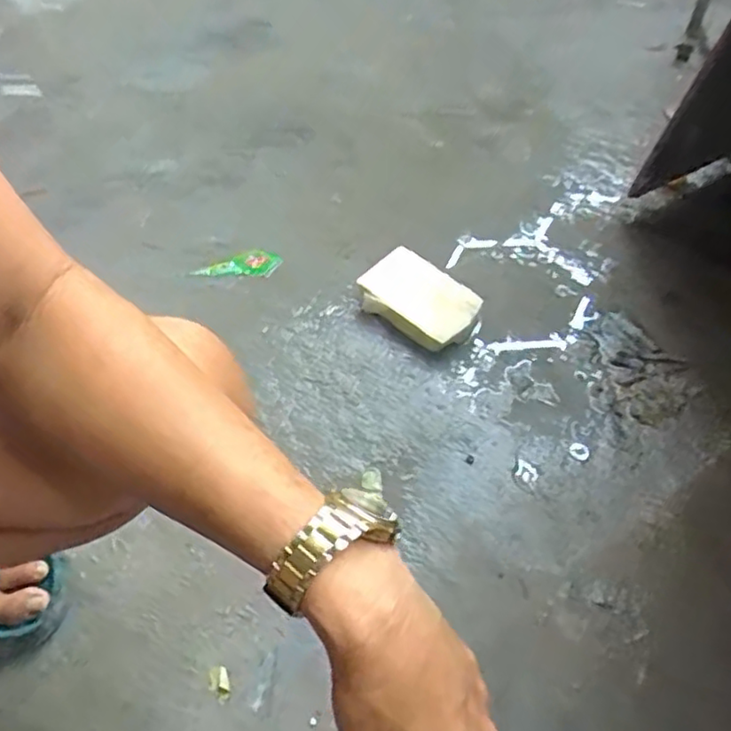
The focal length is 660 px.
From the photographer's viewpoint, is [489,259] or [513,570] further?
[489,259]

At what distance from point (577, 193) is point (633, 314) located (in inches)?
8.41

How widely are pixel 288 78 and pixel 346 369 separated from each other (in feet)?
2.42

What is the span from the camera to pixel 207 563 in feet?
2.07

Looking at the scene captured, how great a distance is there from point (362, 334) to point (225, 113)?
0.63 metres

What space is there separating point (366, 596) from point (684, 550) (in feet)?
1.50

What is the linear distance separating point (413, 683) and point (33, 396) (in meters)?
0.22

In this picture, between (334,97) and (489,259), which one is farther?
(334,97)

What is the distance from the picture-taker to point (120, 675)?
1.888 ft

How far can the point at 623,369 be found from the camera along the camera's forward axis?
747 mm

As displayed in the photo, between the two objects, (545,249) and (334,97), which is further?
(334,97)

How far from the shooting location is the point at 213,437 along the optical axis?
307 millimetres

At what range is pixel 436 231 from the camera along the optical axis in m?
1.03

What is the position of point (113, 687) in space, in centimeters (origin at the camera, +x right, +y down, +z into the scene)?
(-21.5, 27.6, 56.9)

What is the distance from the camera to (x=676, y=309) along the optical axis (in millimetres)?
789

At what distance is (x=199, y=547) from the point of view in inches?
25.36

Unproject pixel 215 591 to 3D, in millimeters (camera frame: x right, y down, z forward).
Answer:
(-139, 208, 614)

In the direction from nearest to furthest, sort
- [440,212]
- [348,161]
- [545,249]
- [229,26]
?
1. [545,249]
2. [440,212]
3. [348,161]
4. [229,26]

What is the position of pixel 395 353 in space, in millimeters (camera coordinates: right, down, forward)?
(35, -14, 774)

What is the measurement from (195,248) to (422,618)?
76.6 centimetres

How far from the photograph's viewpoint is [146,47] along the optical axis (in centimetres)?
130.4

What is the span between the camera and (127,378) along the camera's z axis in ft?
1.00

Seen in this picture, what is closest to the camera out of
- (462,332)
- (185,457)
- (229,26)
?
(185,457)
